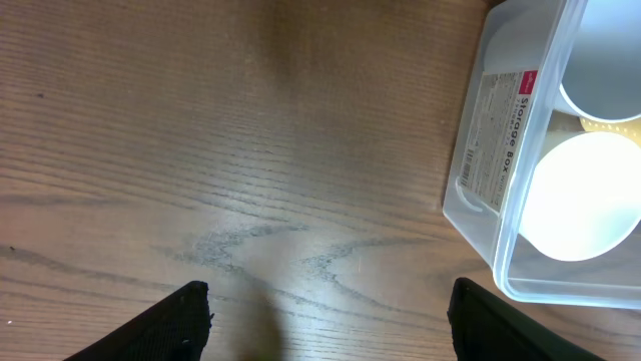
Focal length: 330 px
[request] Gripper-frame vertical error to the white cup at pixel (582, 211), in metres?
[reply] down by 0.024 metres
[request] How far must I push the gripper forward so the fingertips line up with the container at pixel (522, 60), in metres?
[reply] ~0.131 metres
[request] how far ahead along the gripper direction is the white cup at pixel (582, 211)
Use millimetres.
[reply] ~87 millimetres
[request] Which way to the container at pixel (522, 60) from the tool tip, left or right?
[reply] right
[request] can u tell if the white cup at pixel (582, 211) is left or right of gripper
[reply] right
